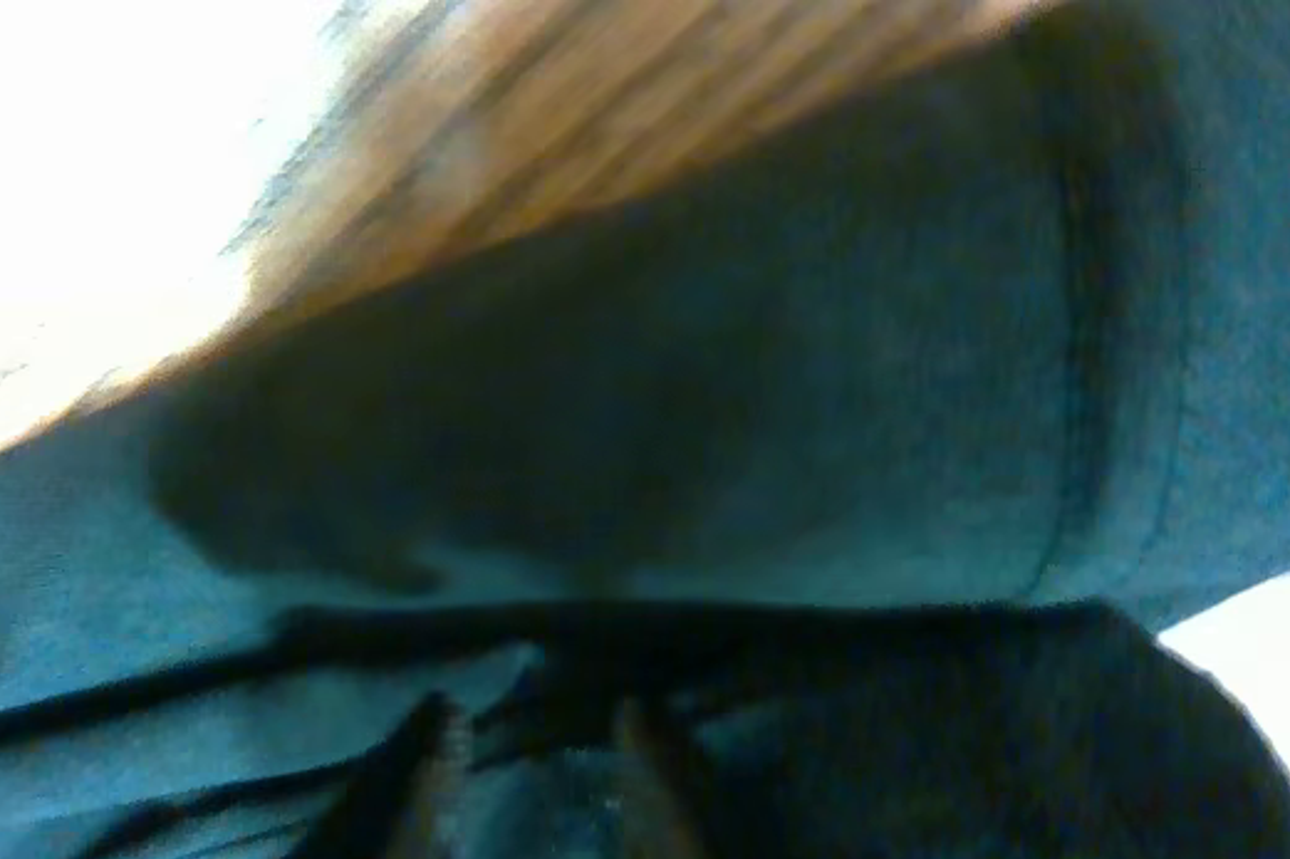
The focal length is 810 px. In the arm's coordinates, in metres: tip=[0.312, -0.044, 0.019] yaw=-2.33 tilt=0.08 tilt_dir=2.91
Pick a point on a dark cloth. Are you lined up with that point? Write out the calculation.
Dark cloth: pixel (882, 399)
Spot straight below the gripper: (532, 631)
Gap right in the picture ≈ 0.041 m
Gap up in the picture ≈ 0.037 m
Picture right, in the arm's axes = (cos(yaw), sin(yaw)) = (cos(-2.33), sin(-2.33)) = (-0.688, -0.725)
Picture up, in the arm's axes = (-sin(yaw), cos(yaw)) = (0.725, -0.688)
Move = gap right × picture right + gap up × picture up = 0.041 × (-0.688, -0.725) + 0.037 × (0.725, -0.688) = (-0.001, -0.055) m
Goal = tip + move = (0.312, -0.044) + (-0.001, -0.055) = (0.311, -0.099) m
Length of the move = √((-0.001)² + (-0.055)²) = 0.055 m
Lined up (within 0.02 m)? 0.055 ≥ 0.02, so no
